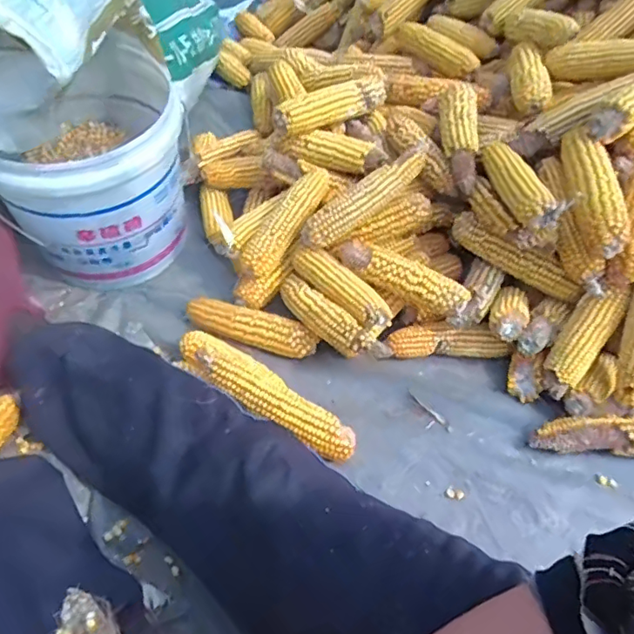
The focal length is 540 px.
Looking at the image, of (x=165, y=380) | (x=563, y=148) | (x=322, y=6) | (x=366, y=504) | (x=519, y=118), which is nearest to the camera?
(x=366, y=504)

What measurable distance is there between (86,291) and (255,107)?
467 millimetres

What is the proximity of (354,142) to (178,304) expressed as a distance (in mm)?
348

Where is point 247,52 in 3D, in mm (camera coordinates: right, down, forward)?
(-142, -541, 1108)

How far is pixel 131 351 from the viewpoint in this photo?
647mm

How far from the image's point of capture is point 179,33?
0.87 metres

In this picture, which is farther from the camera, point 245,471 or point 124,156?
point 124,156

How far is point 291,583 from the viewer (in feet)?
1.52

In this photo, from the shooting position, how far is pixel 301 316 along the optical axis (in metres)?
0.72

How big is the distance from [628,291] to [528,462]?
244mm

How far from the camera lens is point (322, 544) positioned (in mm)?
463

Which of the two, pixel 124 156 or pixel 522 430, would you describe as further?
pixel 522 430

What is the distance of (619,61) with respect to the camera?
0.70 m

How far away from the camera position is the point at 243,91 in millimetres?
1100

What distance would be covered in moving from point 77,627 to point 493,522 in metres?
0.48

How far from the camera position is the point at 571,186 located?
66.6cm

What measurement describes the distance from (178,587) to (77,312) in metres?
0.40

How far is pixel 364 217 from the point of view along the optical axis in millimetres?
742

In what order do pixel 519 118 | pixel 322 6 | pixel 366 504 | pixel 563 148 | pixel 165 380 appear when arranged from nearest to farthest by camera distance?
pixel 366 504, pixel 165 380, pixel 563 148, pixel 519 118, pixel 322 6

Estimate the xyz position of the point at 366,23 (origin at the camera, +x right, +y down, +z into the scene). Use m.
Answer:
(0.093, -0.554, 1.019)

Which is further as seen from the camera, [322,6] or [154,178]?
[322,6]

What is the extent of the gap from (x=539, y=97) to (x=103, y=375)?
66.5 cm

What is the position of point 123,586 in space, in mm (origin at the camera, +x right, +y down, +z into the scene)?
(-176, 244, 490)
